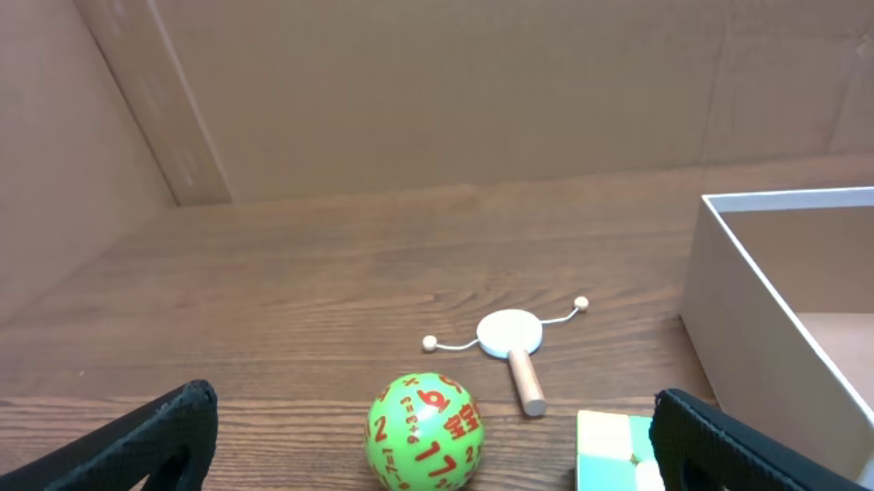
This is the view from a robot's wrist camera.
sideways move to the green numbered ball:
Left: 0.6 centimetres
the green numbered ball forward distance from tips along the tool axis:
8.4 centimetres
